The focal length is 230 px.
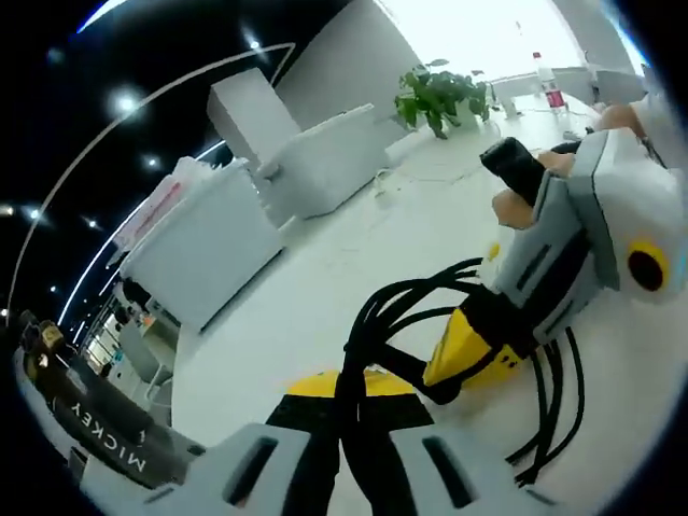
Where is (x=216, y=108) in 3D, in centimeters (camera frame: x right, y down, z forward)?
(-171.3, -199.9, 218.8)

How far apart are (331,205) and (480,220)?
0.458 metres

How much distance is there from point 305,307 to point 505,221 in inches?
11.44

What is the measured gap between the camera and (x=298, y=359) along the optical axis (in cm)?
24.5

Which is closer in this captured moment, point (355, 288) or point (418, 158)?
point (355, 288)

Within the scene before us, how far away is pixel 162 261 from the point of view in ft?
1.332

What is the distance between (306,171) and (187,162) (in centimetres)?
31.9

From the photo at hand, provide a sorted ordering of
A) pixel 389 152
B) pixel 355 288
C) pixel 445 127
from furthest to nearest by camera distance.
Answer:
1. pixel 389 152
2. pixel 445 127
3. pixel 355 288

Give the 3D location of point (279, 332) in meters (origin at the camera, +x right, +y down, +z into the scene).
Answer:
(-0.095, 0.108, 0.311)

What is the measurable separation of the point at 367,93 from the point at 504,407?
3253 mm

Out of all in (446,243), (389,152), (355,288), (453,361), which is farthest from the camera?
(389,152)

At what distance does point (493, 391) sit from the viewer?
0.360 feet

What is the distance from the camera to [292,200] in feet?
2.351

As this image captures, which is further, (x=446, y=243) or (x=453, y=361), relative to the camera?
(x=446, y=243)

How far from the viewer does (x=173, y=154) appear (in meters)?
3.068

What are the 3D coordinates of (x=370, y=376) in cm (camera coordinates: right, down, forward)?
(1.2, 5.4, 9.3)

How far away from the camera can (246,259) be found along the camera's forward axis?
55.3 centimetres

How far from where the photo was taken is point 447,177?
43.0 cm

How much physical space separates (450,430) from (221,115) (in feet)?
11.139

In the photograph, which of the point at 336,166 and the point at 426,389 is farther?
the point at 336,166

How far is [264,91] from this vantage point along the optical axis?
2316mm

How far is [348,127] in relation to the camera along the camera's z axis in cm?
62.1

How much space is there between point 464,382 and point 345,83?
3.476 m
